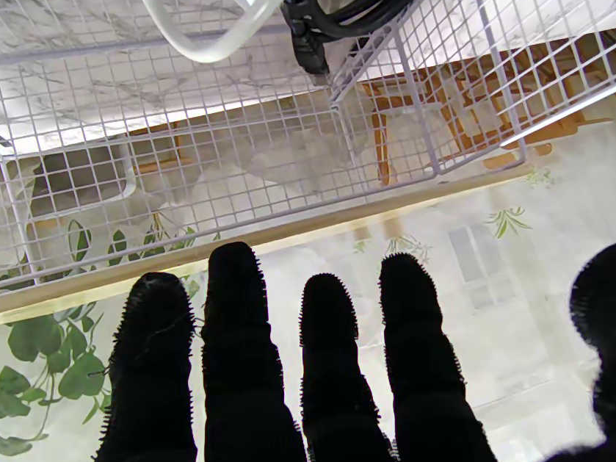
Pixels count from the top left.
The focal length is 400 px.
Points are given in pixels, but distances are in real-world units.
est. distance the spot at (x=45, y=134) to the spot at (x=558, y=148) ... 32 in
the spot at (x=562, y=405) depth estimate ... 25 in
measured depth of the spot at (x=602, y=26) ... 20 in
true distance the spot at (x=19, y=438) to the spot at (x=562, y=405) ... 34 in
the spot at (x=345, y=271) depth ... 27 in
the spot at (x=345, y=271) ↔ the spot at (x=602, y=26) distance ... 20 in
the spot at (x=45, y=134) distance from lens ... 18 in
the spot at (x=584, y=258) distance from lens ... 27 in
